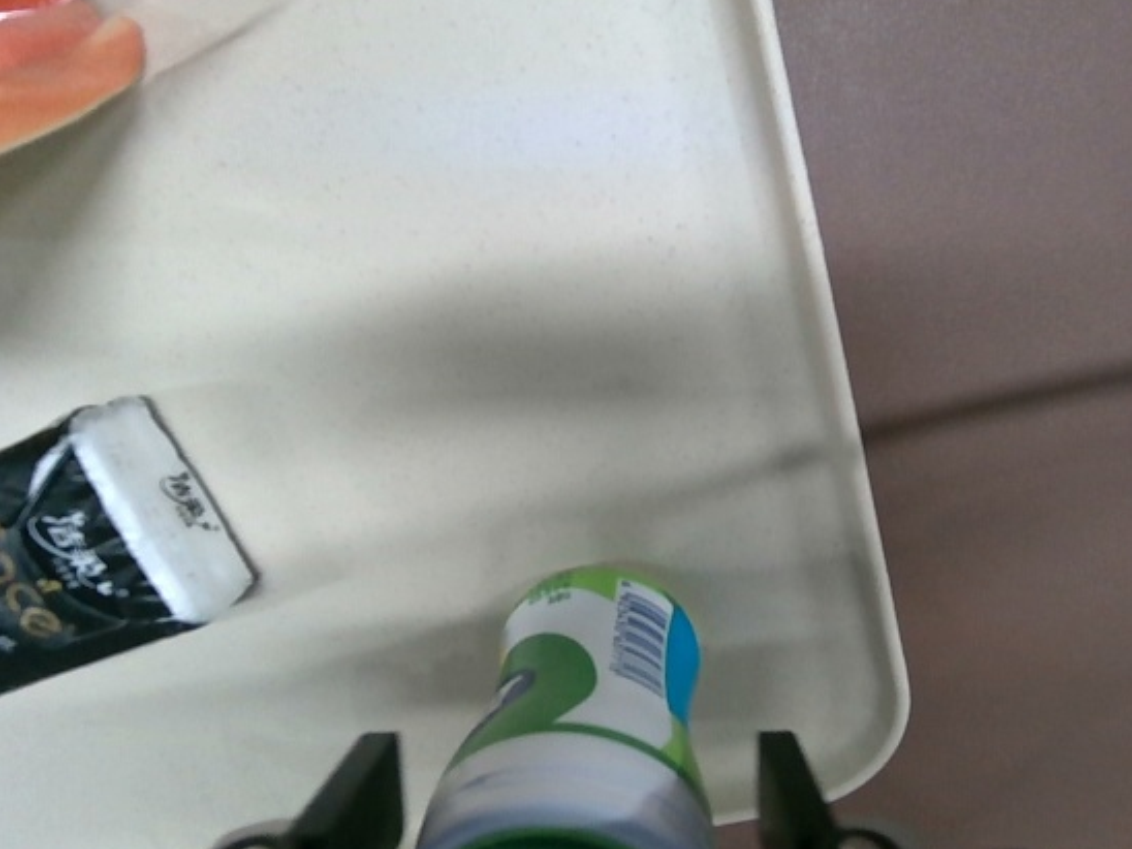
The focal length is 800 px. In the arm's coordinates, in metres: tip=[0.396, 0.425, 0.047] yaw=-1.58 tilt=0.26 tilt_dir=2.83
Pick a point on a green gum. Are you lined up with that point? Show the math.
Green gum: pixel (573, 792)
Spot straight below the gripper: (585, 755)
Error right in the picture: about 0.003 m
Error up in the picture: about 0.015 m, ignoring height (the point only appears below the landing spot because of the viewpoint)
Picture right, in the arm's axes = (cos(yaw), sin(yaw)) = (cos(-1.58), sin(-1.58)) = (-0.009, -1.000)
Picture up, in the arm's axes = (-sin(yaw), cos(yaw)) = (1.000, -0.009)
Move = error right * picture right + error up * picture up = 0.003 * (-0.009, -1.000) + 0.015 * (1.000, -0.009) = (0.015, -0.003) m
Target = tip + move = (0.396, 0.425) + (0.015, -0.003) = (0.411, 0.422) m
Length of the move = sqrt(0.015^2 + (-0.003)^2) = 0.015 m
Lined up (within 0.02 m)? 0.015 < 0.02, so yes
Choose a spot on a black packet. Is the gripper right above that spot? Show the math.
Black packet: pixel (89, 542)
Spot straight below the gripper: (585, 755)
Error right in the picture: about -0.113 m
Error up in the picture: about 0.032 m
Picture right, in the arm's axes = (cos(yaw), sin(yaw)) = (cos(-1.58), sin(-1.58)) = (-0.009, -1.000)
Picture up, in the arm's axes = (-sin(yaw), cos(yaw)) = (1.000, -0.009)
Move = error right * picture right + error up * picture up = -0.113 * (-0.009, -1.000) + 0.032 * (1.000, -0.009) = (0.033, 0.113) m
Target = tip + move = (0.396, 0.425) + (0.033, 0.113) = (0.429, 0.538) m
Length of the move = sqrt(0.033^2 + 0.113^2) = 0.118 m
Lined up (within 0.02 m)? 0.118 >= 0.02, so no
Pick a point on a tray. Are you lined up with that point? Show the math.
Tray: pixel (482, 255)
Spot straight below the gripper: (585, 755)
Error right in the picture: about -0.026 m
Error up in the picture: about 0.090 m
Picture right, in the arm's axes = (cos(yaw), sin(yaw)) = (cos(-1.58), sin(-1.58)) = (-0.009, -1.000)
Picture up, in the arm's axes = (-sin(yaw), cos(yaw)) = (1.000, -0.009)
Move = error right * picture right + error up * picture up = -0.026 * (-0.009, -1.000) + 0.090 * (1.000, -0.009) = (0.090, 0.025) m
Target = tip + move = (0.396, 0.425) + (0.090, 0.025) = (0.486, 0.450) m
Length of the move = sqrt(0.090^2 + 0.025^2) = 0.093 m
Lined up (within 0.02 m)? 0.093 >= 0.02, so no
